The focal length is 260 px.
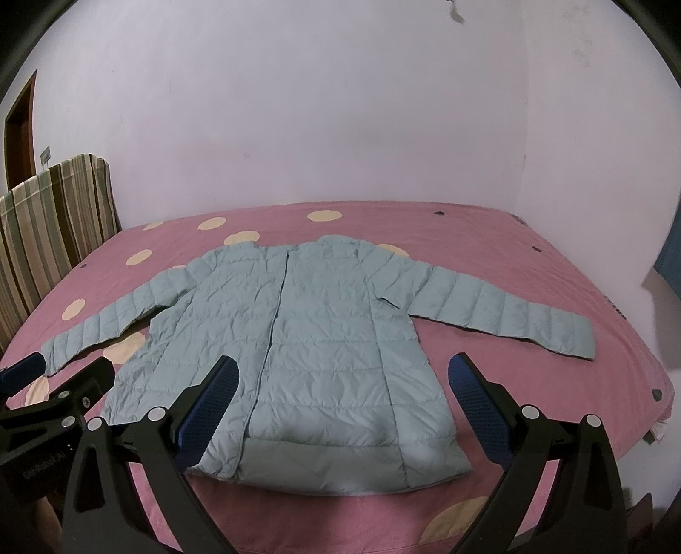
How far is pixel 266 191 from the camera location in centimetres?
91.3

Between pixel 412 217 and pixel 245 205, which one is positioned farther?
pixel 245 205

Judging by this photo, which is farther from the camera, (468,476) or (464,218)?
(464,218)

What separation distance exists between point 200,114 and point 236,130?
0.605 ft

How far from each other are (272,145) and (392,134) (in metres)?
0.436

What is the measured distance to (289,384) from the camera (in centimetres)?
29.8

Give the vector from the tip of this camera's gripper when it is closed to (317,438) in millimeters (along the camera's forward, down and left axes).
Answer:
(108, 120, 30)

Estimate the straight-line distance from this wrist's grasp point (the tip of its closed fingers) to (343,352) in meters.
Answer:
0.226

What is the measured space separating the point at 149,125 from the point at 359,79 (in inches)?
34.76

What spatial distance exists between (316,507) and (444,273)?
0.476 meters

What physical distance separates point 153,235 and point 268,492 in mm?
997

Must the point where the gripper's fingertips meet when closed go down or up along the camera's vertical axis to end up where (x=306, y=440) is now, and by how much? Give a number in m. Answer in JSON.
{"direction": "down", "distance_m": 0.121}

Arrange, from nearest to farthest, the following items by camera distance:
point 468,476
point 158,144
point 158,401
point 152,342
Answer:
point 468,476 → point 158,401 → point 152,342 → point 158,144

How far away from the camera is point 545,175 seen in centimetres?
70.2

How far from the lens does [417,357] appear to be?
34.1cm

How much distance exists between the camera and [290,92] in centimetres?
70.7

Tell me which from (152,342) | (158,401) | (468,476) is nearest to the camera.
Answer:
(468,476)

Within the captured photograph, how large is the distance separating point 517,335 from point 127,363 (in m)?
0.636

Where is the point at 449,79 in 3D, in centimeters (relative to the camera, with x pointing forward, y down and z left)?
(66.2, -75.8, -38.3)

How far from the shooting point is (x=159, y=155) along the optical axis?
787 millimetres

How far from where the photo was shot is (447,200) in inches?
36.59

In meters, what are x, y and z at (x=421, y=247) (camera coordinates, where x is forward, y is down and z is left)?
(0.630, -0.101, -0.193)

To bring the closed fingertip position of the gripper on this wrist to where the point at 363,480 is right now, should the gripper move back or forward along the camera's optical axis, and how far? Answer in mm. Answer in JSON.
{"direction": "forward", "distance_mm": 71}

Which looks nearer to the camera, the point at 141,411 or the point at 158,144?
the point at 141,411

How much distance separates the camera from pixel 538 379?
0.291 meters

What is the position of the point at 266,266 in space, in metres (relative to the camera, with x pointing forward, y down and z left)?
(0.539, -0.044, 0.168)

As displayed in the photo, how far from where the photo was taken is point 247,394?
0.913 feet
